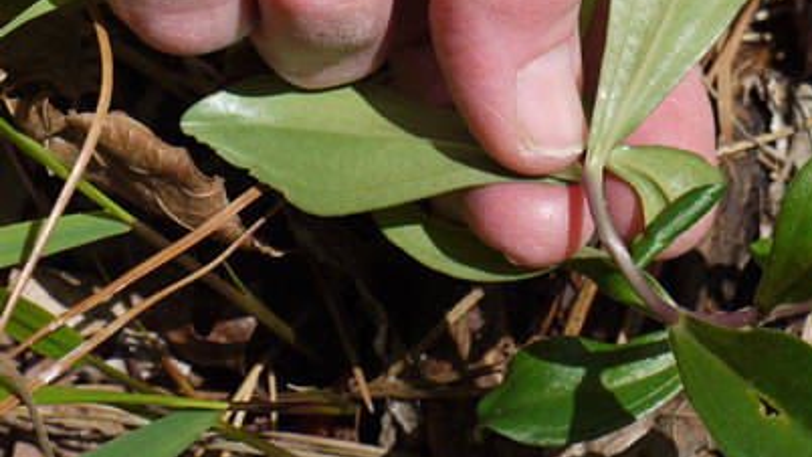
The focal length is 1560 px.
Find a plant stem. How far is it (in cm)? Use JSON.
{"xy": [623, 251], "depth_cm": 18.5}
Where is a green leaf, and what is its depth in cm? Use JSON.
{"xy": [342, 146], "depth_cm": 18.8}
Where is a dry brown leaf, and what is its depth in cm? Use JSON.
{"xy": [132, 164], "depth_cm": 19.6}
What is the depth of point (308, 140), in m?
0.188
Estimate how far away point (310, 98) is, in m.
0.191
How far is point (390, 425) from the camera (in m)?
0.220
